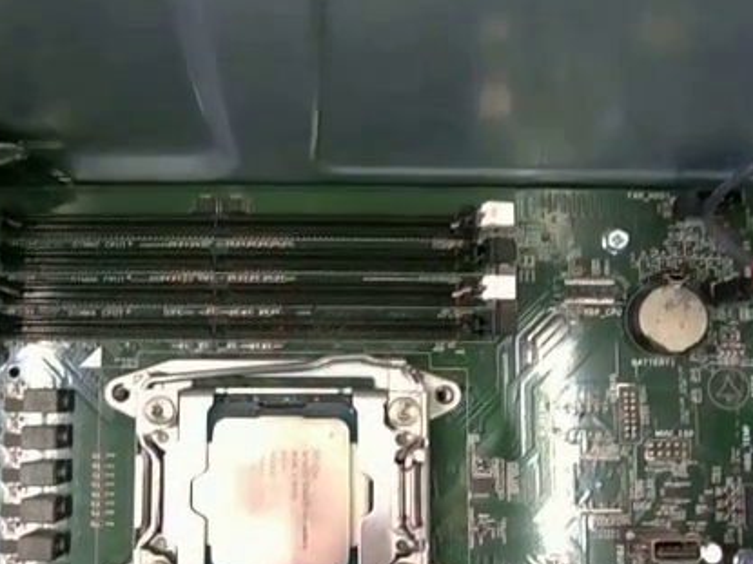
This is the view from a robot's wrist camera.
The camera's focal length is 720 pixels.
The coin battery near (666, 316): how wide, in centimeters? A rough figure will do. 2 cm.
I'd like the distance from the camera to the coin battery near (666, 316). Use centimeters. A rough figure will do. 21 cm.
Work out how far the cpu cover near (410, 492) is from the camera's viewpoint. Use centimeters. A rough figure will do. 20 cm.
